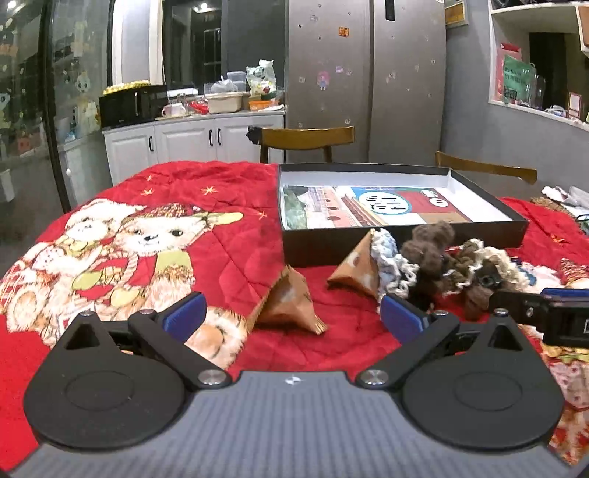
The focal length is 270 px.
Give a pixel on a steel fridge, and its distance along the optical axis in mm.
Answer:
(368,74), 1277 mm

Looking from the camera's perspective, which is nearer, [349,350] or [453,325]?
[453,325]

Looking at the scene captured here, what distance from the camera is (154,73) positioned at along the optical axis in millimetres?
1806

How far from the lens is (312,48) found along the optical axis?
3.940ft

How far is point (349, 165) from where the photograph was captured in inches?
17.50

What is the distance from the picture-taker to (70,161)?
57.79 inches

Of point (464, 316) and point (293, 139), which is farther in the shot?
point (293, 139)

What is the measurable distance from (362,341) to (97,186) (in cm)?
237.1

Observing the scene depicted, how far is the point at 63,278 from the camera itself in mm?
230

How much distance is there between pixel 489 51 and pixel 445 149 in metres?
0.718

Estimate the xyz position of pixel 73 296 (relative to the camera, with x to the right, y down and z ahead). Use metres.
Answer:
(-0.224, 0.066, 0.207)

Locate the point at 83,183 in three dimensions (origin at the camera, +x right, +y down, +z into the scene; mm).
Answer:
(-1627, -369, 1643)

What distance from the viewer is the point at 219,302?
222 mm

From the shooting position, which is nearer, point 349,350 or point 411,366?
point 411,366

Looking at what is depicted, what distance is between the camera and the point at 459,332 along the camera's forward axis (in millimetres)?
81

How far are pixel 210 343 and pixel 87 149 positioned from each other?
7.464 feet

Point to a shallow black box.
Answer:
(401, 241)

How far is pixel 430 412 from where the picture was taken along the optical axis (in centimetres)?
4.3

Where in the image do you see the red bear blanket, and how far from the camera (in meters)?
(228,254), 0.289 meters

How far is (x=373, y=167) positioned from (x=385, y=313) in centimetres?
36.2
